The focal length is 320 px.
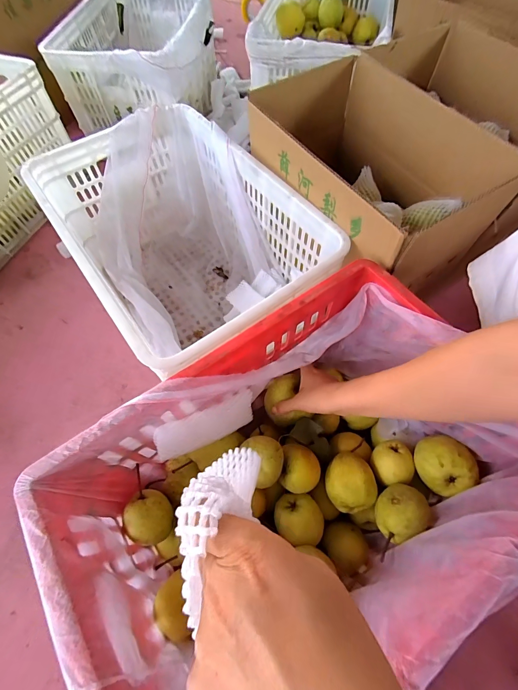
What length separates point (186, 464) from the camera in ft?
1.600

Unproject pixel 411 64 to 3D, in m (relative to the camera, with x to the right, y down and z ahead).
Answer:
(0.328, -0.606, 0.682)

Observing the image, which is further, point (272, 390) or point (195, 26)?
point (195, 26)

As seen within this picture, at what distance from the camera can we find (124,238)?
711 mm

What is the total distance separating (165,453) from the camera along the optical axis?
39.9 cm

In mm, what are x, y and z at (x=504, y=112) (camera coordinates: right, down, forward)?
(502, -475, 646)

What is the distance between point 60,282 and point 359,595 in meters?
0.845

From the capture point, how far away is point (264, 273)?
0.698 metres

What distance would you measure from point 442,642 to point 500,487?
0.175 meters

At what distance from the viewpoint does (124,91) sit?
2.766 ft

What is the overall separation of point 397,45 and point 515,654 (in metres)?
1.078

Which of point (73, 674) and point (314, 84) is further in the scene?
point (314, 84)

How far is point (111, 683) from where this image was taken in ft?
0.831

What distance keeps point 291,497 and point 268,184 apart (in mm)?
524

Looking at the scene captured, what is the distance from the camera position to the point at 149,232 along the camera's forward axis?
2.712 feet

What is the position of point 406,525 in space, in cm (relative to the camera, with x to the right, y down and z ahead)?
(19.1, 23.4, 41.0)

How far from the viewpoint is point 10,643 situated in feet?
1.582

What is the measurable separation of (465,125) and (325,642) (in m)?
0.659

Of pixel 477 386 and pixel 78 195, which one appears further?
pixel 78 195

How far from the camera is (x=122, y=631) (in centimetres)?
30.0

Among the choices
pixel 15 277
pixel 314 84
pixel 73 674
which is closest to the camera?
pixel 73 674

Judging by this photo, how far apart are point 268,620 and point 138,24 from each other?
1.594 meters

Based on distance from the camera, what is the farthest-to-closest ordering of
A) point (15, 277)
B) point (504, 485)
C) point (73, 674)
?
point (15, 277) → point (504, 485) → point (73, 674)
